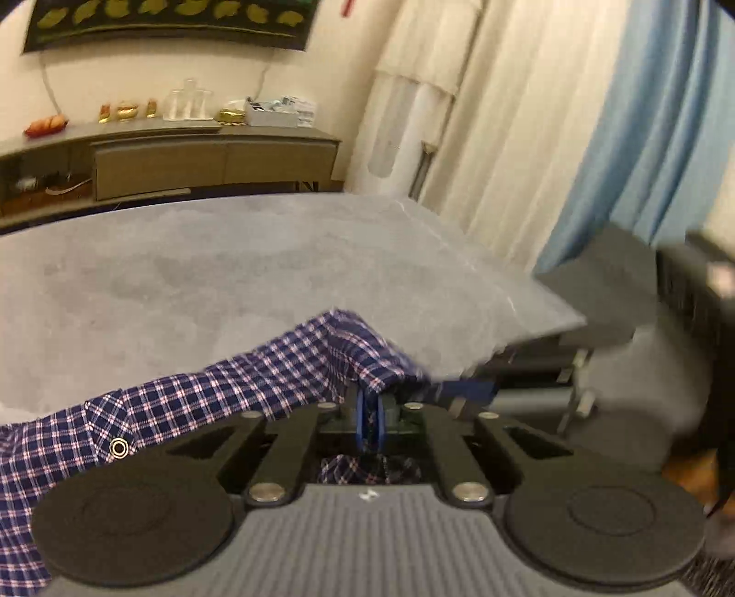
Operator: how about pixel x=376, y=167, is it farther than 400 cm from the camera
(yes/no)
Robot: No.
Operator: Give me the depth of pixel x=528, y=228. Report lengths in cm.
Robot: 147.5 cm.
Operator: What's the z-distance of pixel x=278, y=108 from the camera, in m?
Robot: 1.444 m.
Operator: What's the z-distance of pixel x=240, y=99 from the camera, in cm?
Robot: 133.5 cm.
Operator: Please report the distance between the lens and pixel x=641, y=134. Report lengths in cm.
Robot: 100.0 cm.
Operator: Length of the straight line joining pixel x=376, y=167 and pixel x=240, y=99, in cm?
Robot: 79.5 cm.
